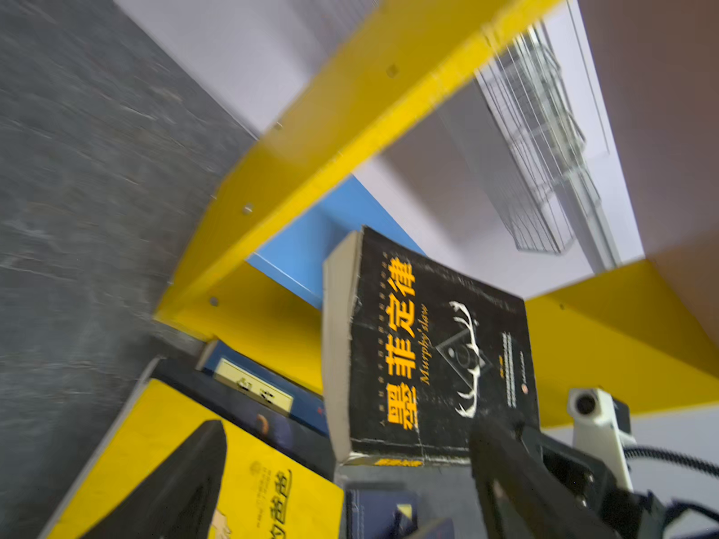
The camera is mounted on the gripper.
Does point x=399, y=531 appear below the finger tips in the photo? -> yes
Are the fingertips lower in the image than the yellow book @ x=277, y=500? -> no
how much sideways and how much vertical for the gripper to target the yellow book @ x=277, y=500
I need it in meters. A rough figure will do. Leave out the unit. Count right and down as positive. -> (-0.05, 0.19)
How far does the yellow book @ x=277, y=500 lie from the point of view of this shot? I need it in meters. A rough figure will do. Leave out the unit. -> 0.25
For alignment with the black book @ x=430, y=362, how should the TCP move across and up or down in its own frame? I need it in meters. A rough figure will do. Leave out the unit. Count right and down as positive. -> (0.07, 0.07)
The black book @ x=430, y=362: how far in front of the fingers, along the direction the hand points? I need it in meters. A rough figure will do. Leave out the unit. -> 0.11
